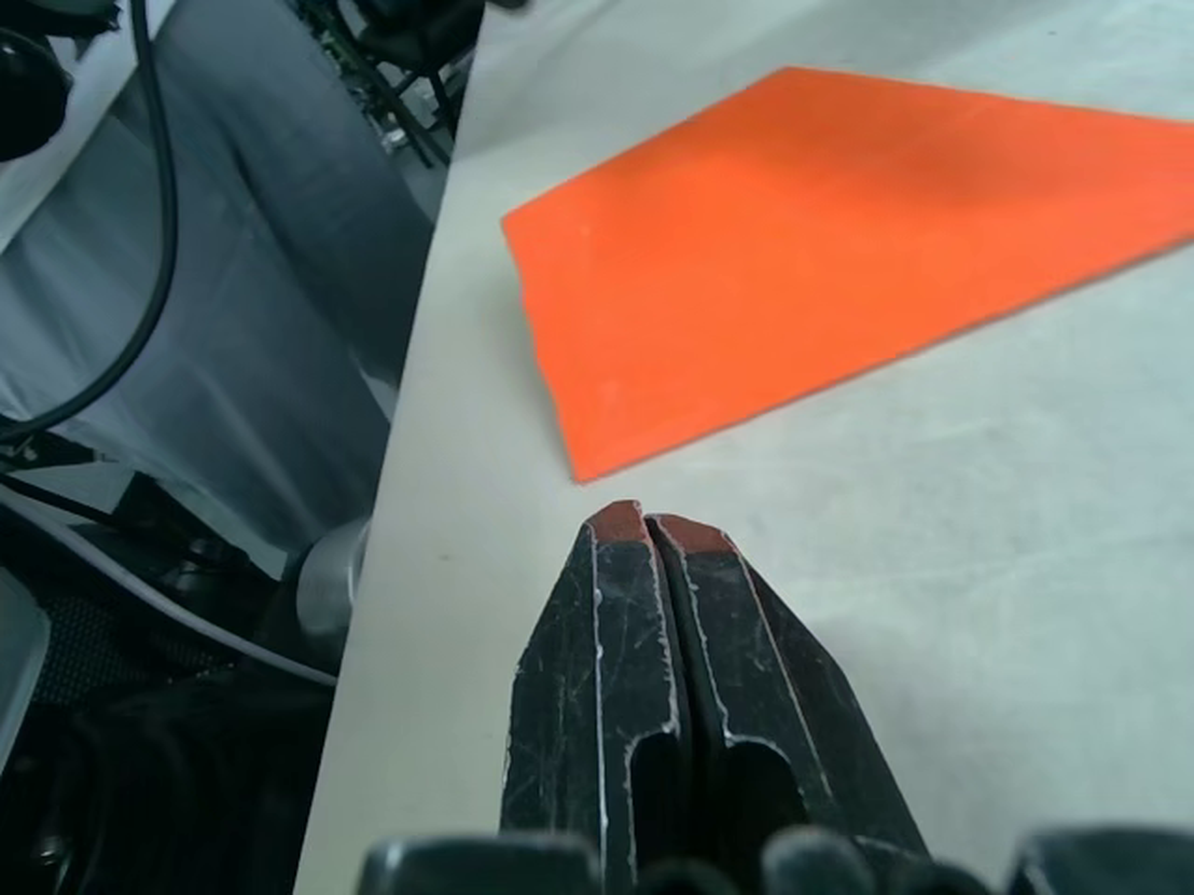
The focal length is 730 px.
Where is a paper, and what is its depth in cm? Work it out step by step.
Location: (831, 222)
Opposite edges: (535, 337), (1097, 110)
Span in the image = sqrt((1097 - 535)^2 + (337 - 110)^2) = 606 px
True span: about 12.9 cm
Depth = focal length * true span / span in the image = 730 * 12.9 / 606 = 15.5 cm
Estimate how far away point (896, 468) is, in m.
0.13
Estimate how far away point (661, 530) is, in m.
0.08
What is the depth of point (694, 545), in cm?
7.9
